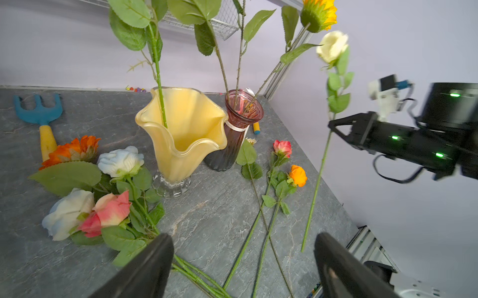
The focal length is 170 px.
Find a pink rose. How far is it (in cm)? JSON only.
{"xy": [110, 212], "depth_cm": 29.8}
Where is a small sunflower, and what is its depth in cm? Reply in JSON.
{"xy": [317, 16], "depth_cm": 34.5}
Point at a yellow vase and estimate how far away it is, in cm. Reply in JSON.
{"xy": [188, 150], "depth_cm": 23.7}
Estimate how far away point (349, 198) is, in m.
0.67
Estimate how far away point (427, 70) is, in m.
0.47
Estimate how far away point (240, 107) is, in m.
0.42
